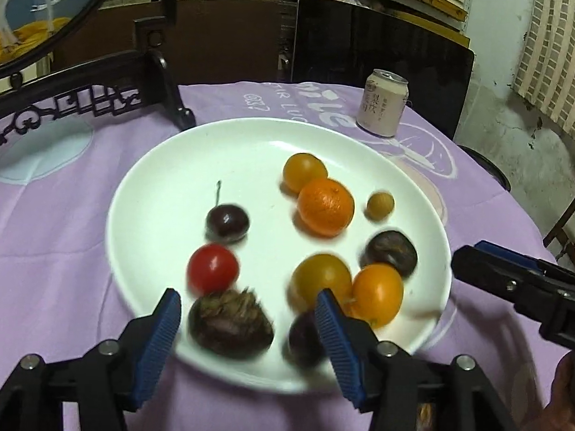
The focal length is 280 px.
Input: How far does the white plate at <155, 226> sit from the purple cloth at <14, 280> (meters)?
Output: 0.129 m.
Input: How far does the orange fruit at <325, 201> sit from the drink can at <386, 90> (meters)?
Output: 0.243 m.
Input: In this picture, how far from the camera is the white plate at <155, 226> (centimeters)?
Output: 20.1 cm.
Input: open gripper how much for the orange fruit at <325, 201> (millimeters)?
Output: 44 mm.
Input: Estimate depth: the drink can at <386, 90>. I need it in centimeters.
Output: 32.2 cm.
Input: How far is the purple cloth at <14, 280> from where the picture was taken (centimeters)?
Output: 16.4 cm.
